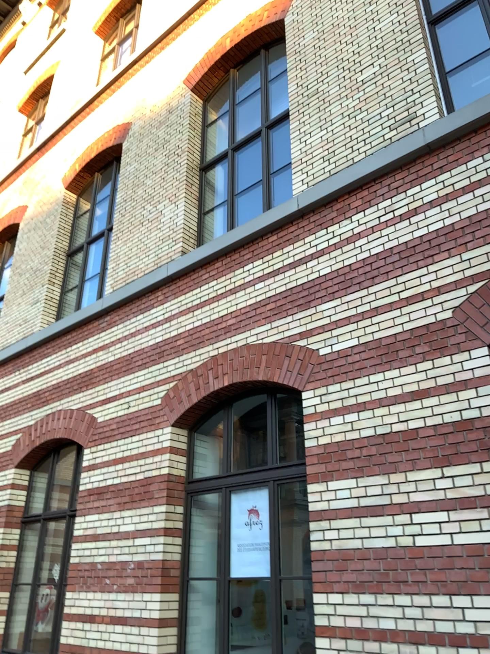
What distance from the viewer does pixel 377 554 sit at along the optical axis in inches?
148

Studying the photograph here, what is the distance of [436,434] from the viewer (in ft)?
12.3

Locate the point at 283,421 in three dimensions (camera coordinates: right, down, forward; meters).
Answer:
(0.36, 0.93, 4.97)

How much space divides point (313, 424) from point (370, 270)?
4.53 feet

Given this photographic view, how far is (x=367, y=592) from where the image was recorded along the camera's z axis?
3719 millimetres

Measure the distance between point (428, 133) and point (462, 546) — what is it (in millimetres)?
3253

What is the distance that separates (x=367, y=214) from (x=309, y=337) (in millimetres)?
1206

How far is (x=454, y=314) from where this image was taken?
396 centimetres

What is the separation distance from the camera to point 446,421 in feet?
12.3

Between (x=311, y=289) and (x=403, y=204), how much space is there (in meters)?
1.07

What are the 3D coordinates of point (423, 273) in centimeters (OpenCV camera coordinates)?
(141, -37, 425)

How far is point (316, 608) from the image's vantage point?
3992mm

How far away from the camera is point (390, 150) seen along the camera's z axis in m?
4.83

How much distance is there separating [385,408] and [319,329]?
974mm

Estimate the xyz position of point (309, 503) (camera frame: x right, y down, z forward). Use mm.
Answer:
(509, 1436, 4258)

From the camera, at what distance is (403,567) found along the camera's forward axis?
3607mm

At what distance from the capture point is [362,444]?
411 centimetres
